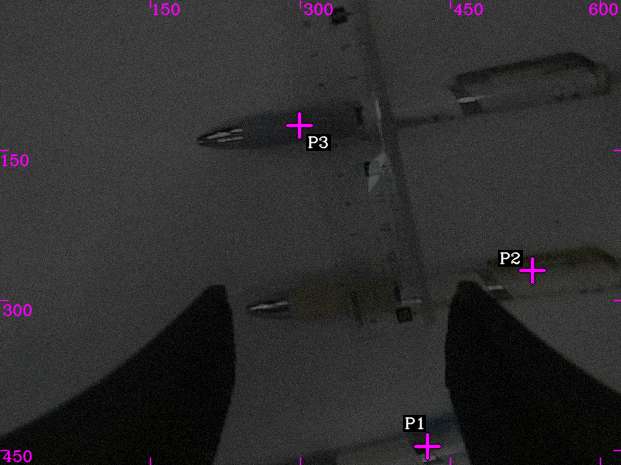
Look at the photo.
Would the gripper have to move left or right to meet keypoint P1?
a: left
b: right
b
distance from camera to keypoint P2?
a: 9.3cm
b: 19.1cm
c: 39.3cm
b
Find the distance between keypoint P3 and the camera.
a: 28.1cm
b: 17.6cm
b
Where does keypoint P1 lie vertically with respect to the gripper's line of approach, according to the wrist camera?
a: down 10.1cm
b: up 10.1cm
a
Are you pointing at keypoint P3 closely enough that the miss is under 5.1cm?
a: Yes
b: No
a
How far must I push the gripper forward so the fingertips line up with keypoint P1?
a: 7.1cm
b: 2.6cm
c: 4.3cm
c
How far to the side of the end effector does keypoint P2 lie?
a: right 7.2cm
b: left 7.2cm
a
